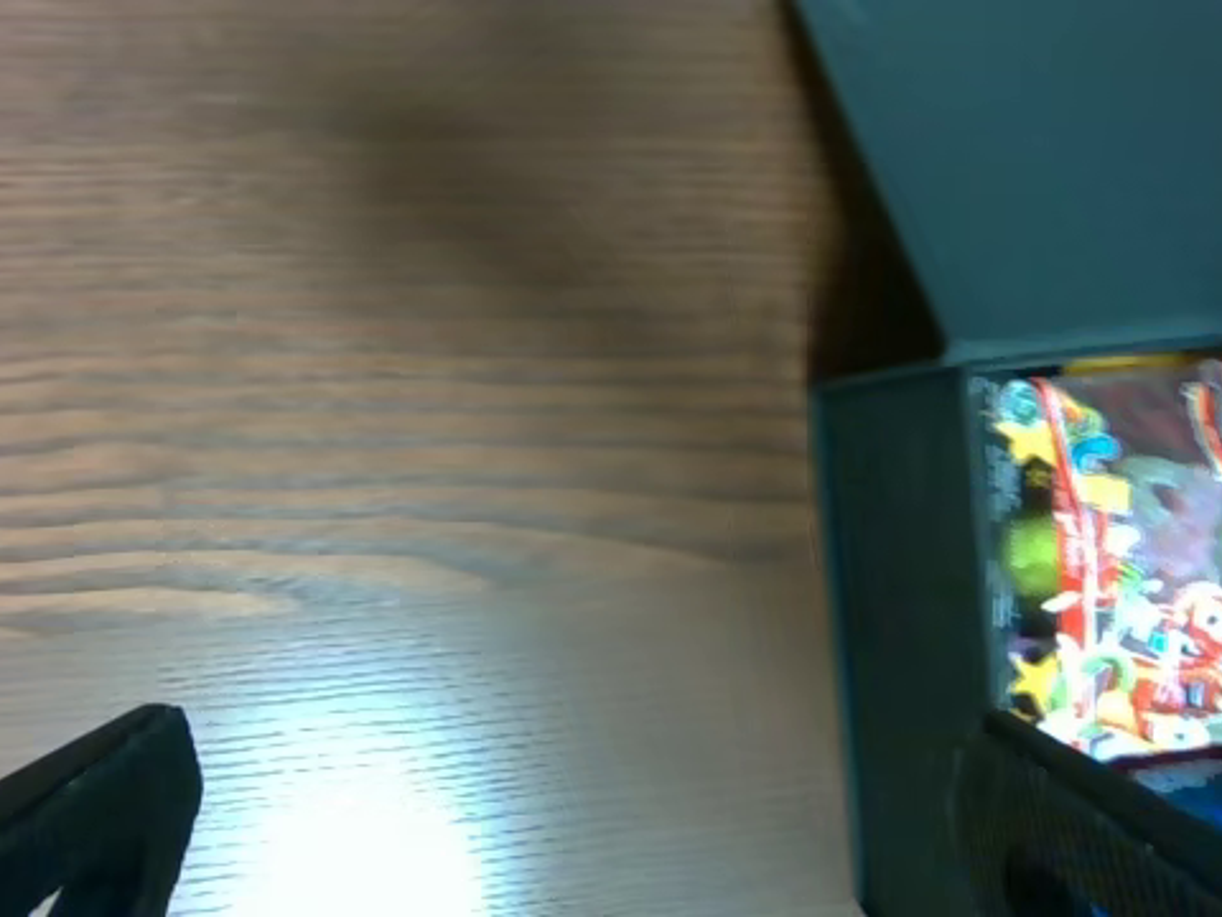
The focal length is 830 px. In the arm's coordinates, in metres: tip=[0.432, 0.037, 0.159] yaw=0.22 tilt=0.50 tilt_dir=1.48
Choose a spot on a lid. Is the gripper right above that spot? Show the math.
Lid: at (1118, 143)
Going straight down, the gripper lands at: (478, 576)
Gap right in the picture ≈ 0.178 m
Gap up in the picture ≈ 0.128 m
Picture right, in the arm's axes = (cos(yaw), sin(yaw)) = (cos(0.22), sin(0.22)) = (0.976, 0.218)
Picture up, in the arm's axes = (-sin(yaw), cos(yaw)) = (-0.218, 0.976)
Move = gap right × picture right + gap up × picture up = 0.178 × (0.976, 0.218) + 0.128 × (-0.218, 0.976) = (0.146, 0.164) m
New position = tip + move = (0.432, 0.037) + (0.146, 0.164) = (0.578, 0.201) m
Distance to move = √(0.146² + 0.164²) = 0.220 m
Lined up (within 0.02 m)? 0.220 ≥ 0.02, so no
